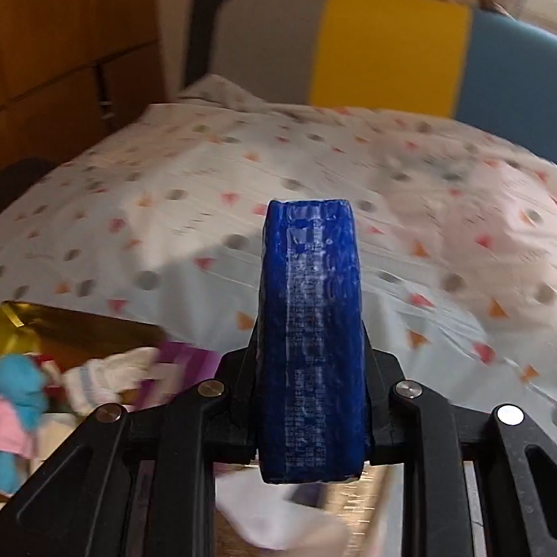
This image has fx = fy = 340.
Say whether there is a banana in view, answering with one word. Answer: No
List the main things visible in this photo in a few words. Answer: Blue packet, black gripper, patterned sheet, box of soft items, wooden furniture
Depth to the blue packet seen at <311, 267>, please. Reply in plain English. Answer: 86 millimeters from the camera.
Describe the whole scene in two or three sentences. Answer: A black gripper holds a blue wrapped packet upright in front of a white sheet patterned with colourful triangles and grey dots. At the lower left is an open container with a shiny gold interior holding soft-looking items, including something blue and pink. Behind the sheet are grey, yellow and blue panels, with brown wooden furniture at the upper left.
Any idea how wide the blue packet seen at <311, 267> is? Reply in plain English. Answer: About 26 millimeters, judging by the image.
